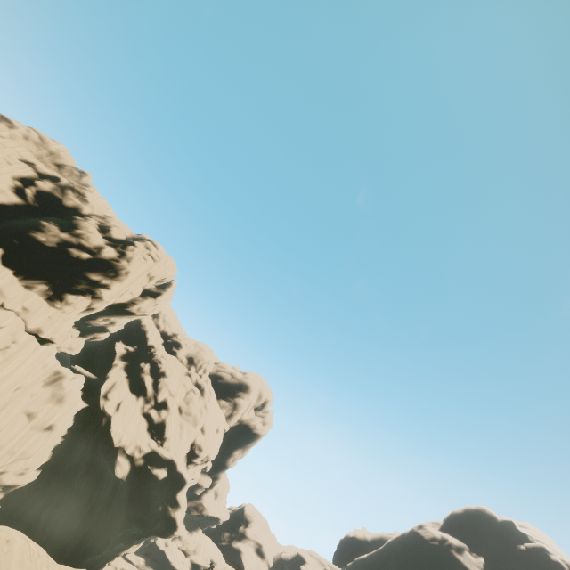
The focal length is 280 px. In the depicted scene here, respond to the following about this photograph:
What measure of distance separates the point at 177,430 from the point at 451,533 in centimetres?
6302

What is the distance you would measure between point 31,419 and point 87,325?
17032mm

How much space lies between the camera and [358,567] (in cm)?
6081

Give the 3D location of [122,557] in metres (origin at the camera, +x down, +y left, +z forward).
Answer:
(54.66, 32.54, 57.06)

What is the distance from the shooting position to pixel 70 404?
33.9m

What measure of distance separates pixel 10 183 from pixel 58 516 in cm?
4034

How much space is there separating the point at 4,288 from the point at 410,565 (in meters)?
80.0

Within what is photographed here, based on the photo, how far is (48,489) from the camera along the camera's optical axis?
32.0 meters

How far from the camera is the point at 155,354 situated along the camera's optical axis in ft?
182

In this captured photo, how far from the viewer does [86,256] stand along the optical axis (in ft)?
114

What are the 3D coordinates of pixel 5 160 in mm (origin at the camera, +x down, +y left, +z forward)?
(-16007, 35973, 36719)

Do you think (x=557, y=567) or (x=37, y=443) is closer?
(x=37, y=443)

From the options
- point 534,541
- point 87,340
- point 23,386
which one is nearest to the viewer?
point 23,386

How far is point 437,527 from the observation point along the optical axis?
63125 mm

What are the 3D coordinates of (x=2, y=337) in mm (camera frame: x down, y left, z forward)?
(4791, 25564, 25766)

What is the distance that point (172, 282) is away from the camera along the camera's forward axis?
166 feet

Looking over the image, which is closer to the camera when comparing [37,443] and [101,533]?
[37,443]

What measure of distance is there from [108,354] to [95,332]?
614 cm

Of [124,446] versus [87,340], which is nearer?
[124,446]

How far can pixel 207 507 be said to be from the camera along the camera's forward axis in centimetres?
7850

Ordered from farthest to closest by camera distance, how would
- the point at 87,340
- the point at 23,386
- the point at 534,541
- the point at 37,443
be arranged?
the point at 534,541 > the point at 87,340 > the point at 37,443 > the point at 23,386

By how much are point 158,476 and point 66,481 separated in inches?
402

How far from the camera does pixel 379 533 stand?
7575cm
